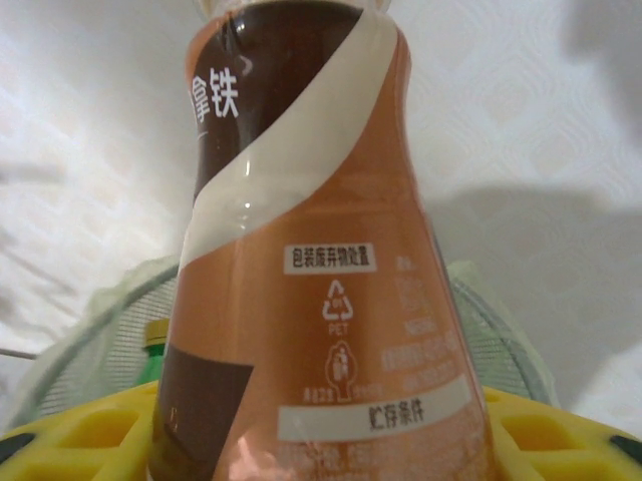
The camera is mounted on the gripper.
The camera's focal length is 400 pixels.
What depth would a depth sensor at the camera report for pixel (598, 355)? Reply in plain English.
Pixel (598, 355) sits 345 millimeters from the camera.
How much is the distance from pixel (456, 54) to pixel (22, 429)? Reply in plain English.
As the crow flies, pixel (456, 54) to pixel (22, 429) is 240 millimeters.
What's the range from the camera to pixel (137, 237)? Reply in plain English.
Measured from the camera, pixel (137, 237) is 375 millimeters away.
